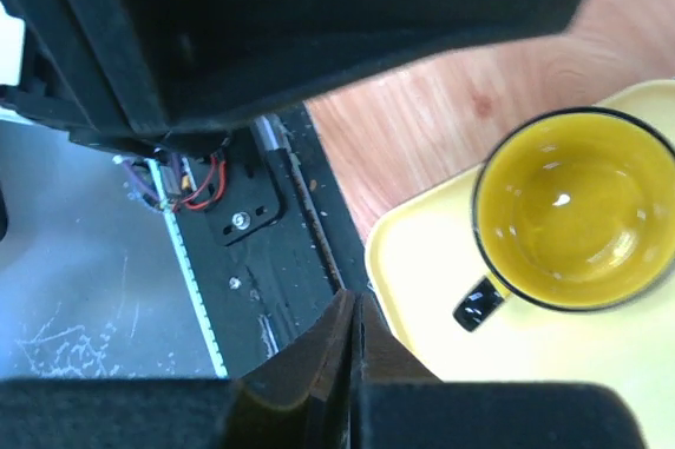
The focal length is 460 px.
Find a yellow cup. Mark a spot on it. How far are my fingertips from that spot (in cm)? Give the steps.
Where the fingertips would meet: pixel (354, 303), depth ≈ 14.9 cm
Yellow cup: pixel (585, 210), depth ≈ 26.3 cm
Ahead = object depth - fingertip depth = 26.3 - 14.9 = 11.4 cm
Right of the fingertips ≈ 12.8 cm
Down from the fingertips ≈ -3.8 cm
Total distance = √(ahead² + right² + down²) = √(11.4² + 12.8² + (-3.8)²) = 17.6 cm
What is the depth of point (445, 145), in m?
0.306
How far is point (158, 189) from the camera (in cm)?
40.4
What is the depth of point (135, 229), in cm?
41.6
